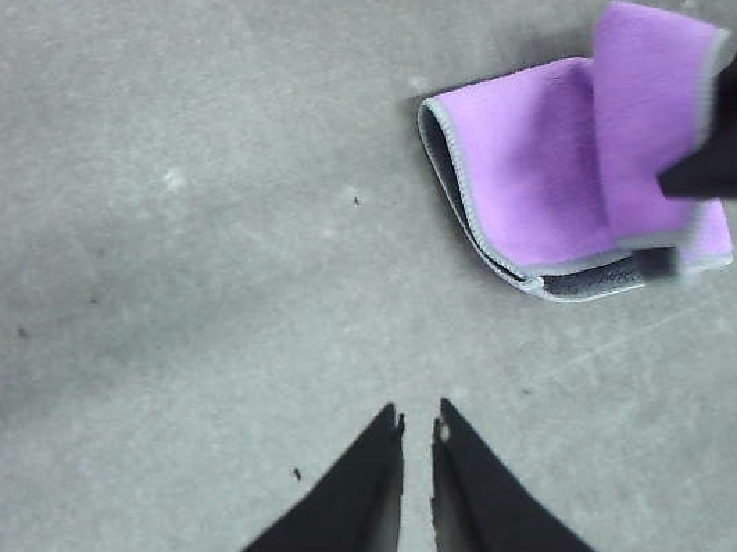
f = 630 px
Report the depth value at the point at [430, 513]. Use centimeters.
28.4cm
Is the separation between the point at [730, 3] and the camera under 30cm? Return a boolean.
false
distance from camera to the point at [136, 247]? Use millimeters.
279mm
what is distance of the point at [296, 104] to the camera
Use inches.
11.9in
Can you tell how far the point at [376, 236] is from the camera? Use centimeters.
30.0cm
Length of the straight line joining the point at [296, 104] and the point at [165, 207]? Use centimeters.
7.7cm
